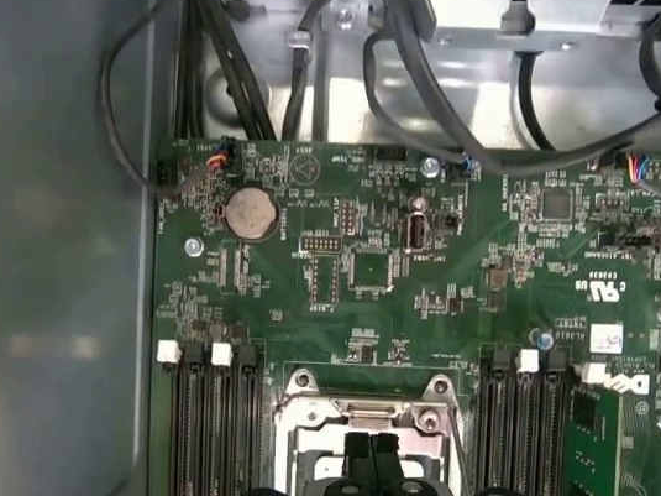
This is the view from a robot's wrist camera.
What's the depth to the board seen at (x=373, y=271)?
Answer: In camera coordinates, the board seen at (x=373, y=271) has a depth of 19.8 cm.
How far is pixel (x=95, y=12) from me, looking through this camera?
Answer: Pixel (x=95, y=12) appears at a camera distance of 15.9 cm.
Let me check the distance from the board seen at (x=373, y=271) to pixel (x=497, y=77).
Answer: As the crow flies, the board seen at (x=373, y=271) to pixel (x=497, y=77) is 9.9 cm.
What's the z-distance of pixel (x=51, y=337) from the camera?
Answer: The distance from the camera to pixel (x=51, y=337) is 14.0 cm.
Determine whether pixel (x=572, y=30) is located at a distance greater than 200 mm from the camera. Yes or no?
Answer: No.
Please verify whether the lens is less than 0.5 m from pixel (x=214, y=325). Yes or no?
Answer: Yes.
